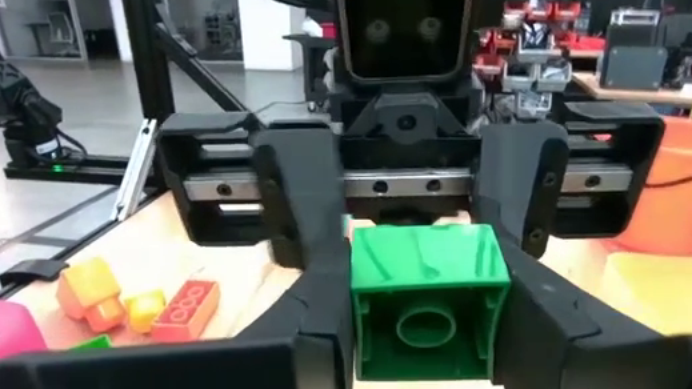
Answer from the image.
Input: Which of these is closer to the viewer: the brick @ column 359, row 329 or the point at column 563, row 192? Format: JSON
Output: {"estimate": "brick @ column 359, row 329"}
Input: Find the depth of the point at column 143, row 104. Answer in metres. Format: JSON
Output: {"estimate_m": 0.625}
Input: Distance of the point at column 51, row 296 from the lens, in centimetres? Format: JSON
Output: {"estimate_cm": 43.4}
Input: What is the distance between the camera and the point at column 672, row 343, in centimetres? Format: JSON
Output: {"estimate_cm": 4.4}
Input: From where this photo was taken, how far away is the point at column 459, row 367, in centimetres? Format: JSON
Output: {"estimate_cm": 9.5}
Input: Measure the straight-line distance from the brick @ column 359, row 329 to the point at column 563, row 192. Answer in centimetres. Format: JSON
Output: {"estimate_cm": 11.5}
